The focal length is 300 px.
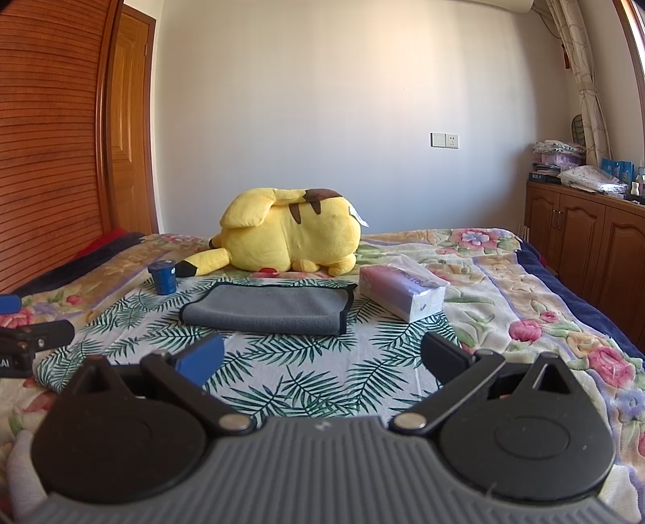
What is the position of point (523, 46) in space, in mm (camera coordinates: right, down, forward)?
(1300, -1425, 1215)

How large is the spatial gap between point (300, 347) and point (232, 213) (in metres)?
0.44

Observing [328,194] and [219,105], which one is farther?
[219,105]

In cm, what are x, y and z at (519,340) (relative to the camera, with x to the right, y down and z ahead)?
(34.6, 13.4, 43.5)

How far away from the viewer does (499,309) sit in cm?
53.4

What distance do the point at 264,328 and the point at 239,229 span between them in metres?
0.36

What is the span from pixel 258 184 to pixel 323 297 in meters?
1.39

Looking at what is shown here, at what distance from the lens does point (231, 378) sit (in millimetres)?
354

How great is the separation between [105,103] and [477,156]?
1882 mm

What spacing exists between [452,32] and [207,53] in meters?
1.57

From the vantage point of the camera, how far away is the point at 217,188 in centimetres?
179.8

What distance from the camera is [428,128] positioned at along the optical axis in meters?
1.53

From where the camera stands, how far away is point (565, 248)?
1.16 meters

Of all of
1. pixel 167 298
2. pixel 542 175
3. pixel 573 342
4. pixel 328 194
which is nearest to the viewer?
pixel 573 342

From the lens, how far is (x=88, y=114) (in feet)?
2.29

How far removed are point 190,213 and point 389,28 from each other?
1.77 meters

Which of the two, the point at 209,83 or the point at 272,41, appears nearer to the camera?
the point at 272,41

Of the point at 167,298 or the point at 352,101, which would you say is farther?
the point at 352,101

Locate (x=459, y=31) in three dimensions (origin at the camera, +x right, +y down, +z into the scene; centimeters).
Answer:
(83.7, -144.2, 127.7)

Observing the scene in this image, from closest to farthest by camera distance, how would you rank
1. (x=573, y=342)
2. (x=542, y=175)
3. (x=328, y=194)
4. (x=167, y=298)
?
(x=573, y=342) → (x=167, y=298) → (x=328, y=194) → (x=542, y=175)

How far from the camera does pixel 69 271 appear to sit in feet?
2.06

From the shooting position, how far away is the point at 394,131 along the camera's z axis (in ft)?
5.14

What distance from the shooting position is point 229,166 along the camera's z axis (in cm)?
174.1
